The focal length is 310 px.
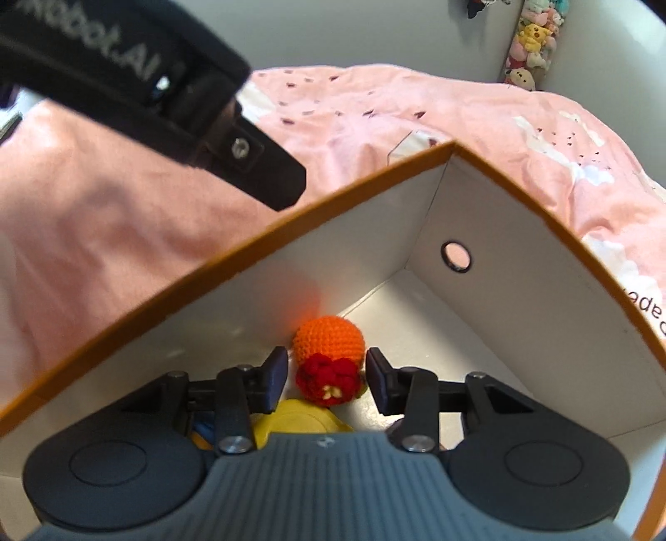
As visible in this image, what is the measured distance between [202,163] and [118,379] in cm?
8.3

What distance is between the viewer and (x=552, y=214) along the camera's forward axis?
4.60 inches

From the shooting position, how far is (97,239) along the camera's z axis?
141 millimetres

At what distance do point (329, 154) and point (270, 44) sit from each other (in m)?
1.09

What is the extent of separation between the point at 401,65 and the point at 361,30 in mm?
298

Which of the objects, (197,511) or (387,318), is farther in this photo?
(387,318)

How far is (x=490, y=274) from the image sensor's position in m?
0.17

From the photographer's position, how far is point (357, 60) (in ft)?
3.71

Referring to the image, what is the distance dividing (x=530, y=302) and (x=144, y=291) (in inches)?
8.65

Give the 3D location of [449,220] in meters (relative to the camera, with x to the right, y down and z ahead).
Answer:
(0.073, -0.036, 0.174)

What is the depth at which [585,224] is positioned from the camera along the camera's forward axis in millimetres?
286

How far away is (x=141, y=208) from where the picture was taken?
0.16 meters

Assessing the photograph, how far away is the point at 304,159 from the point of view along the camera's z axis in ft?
0.70

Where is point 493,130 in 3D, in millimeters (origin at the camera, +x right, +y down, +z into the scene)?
(215, -195, 329)

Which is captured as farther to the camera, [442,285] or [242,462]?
[442,285]

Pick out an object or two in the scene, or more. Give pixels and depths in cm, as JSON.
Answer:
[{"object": "box", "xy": [520, 312], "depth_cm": 16.4}, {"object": "orange crocheted ball", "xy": [328, 339], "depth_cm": 14.8}, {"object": "red crocheted toy", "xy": [328, 381], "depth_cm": 13.9}]

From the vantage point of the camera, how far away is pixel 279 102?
12.59 inches

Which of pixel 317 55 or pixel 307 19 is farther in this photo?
pixel 317 55
